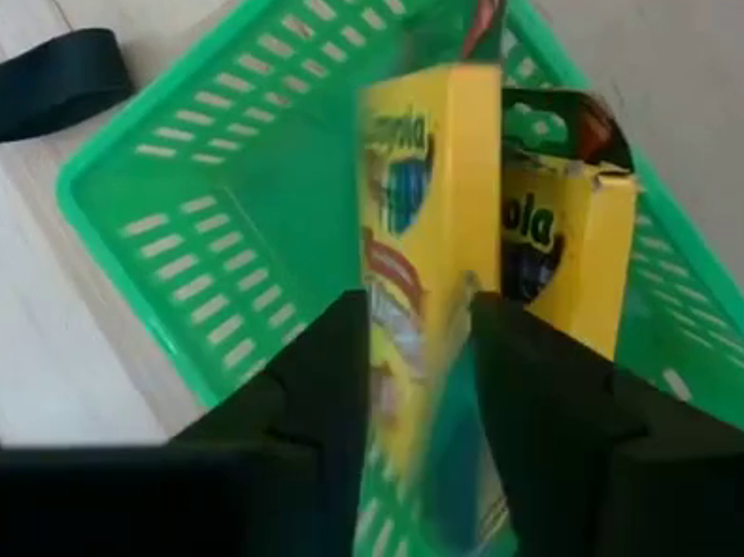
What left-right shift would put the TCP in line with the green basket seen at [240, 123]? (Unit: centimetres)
4.7 centimetres left.

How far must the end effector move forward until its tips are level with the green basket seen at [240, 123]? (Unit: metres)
Approximately 0.076 metres.

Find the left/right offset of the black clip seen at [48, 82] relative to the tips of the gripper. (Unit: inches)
4.3 inches left.

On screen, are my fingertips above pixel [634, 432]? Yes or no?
Yes.

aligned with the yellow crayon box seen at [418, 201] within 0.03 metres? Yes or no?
Yes.

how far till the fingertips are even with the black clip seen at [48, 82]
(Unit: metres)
Approximately 0.093 metres.

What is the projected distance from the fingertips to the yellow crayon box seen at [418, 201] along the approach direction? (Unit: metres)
Approximately 0.010 metres.

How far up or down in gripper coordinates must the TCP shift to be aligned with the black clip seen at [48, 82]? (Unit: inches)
1.1 inches up.

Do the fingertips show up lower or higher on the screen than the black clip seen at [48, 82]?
Lower.

